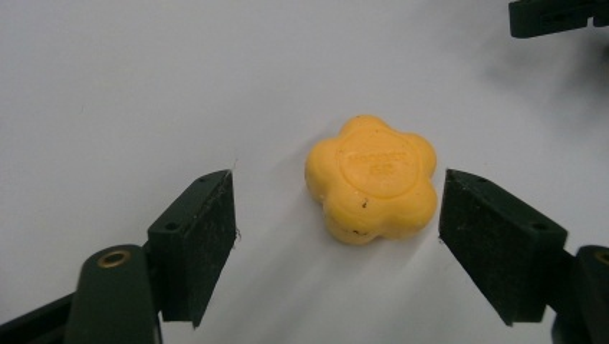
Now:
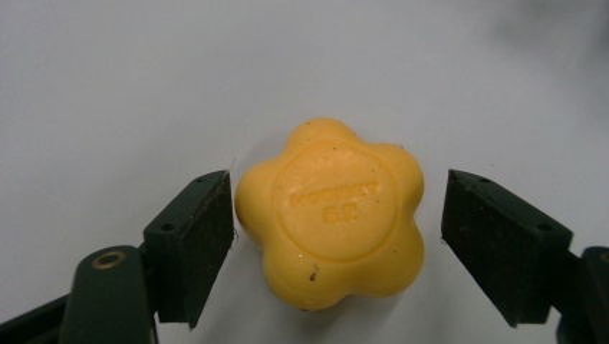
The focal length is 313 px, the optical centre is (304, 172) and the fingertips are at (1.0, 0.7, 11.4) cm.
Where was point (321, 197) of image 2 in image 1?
[369, 159]
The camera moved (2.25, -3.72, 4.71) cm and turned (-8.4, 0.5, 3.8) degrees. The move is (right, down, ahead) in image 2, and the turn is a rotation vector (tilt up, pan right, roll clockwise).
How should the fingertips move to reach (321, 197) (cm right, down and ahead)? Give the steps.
Same point in image 1: (369, 159)
Lens distortion: small
Without the rotation = (369, 159) rotated by (8.4, -0.5, -3.8) degrees = (365, 108)
Shift in y = 108 - 197 = -89 px
Pixels from centre = 108 - 172 = -64 px
Depth = (focal length * move down - pixels from centre * move ahead) / shift = (313 * (-3.72) - (-64) * 4.71) / (-89) = (-1164.36 - (-301.44)) / (-89) = -862.92 / (-89) = 9.7 cm
Right of the camera = (x - centre x) * depth / focal length = (321 - 304) * 9.7 / 313 = 0.5 cm
Down from the camera = (y - centre y) * depth / focal length = (197 - 172) * 9.7 / 313 = 0.8 cm
From the fingertips = (right, down, depth) - fingertips = (0.5, 0.8, 9.7) - (1.0, 0.7, 11.4) = (-0.5, 0.1, -1.7) cm
Would the fingertips close on that exact spot? yes
